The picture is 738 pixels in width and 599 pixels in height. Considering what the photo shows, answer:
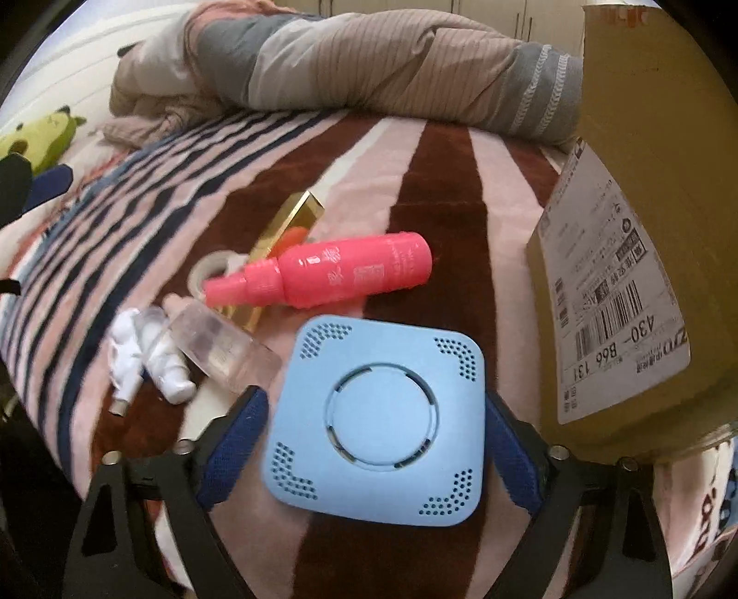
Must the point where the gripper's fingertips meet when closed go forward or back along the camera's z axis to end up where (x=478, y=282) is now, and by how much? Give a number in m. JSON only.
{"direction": "forward", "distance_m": 0.041}

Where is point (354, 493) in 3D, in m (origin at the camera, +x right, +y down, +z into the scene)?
(-0.005, 0.061, 0.083)

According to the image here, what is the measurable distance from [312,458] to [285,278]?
0.081 meters

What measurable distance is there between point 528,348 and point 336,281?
0.367 ft

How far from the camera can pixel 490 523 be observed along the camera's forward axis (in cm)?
9.4

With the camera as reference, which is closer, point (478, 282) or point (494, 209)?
point (478, 282)

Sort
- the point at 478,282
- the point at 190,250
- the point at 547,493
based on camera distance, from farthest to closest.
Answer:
the point at 190,250 → the point at 478,282 → the point at 547,493

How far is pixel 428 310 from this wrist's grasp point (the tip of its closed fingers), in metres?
0.059

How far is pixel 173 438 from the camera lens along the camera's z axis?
11.4 centimetres

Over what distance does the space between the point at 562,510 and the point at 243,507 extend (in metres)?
0.125

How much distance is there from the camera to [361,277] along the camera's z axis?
0.141 metres

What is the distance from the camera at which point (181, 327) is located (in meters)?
0.130

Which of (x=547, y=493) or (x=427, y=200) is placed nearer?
(x=547, y=493)

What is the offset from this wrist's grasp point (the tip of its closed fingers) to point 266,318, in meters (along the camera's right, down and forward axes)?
(-0.060, -0.034, 0.028)

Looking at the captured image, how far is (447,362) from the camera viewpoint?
0.109m

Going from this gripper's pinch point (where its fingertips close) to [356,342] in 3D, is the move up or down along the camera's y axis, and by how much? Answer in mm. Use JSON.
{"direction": "up", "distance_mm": 25}

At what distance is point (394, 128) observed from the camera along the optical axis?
37.7cm

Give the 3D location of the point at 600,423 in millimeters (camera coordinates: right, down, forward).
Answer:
(84, 40, 72)

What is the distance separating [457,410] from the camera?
98 mm

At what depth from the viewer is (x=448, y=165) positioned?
0.904 ft

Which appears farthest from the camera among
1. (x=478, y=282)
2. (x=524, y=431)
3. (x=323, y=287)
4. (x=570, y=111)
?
(x=570, y=111)

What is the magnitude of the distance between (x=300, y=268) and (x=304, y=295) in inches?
0.51

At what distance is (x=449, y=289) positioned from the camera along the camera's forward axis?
0.167m

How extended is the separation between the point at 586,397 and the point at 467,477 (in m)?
0.058

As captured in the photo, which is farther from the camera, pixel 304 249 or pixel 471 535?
pixel 304 249

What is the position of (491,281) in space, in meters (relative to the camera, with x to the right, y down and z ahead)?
(0.080, -0.021, 0.170)

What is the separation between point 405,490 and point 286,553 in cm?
6.6
